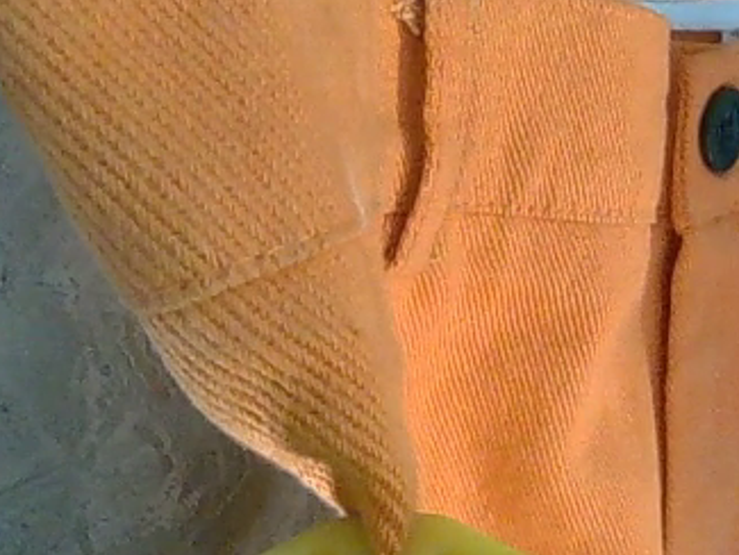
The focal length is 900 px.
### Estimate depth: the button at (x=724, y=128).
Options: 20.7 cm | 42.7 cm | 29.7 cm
20.7 cm

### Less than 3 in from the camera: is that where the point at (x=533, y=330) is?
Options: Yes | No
No

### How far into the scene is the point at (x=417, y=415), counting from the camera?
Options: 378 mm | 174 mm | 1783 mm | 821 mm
174 mm

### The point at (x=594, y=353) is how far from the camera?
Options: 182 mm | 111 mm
182 mm

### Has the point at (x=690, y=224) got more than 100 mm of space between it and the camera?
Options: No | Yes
Yes

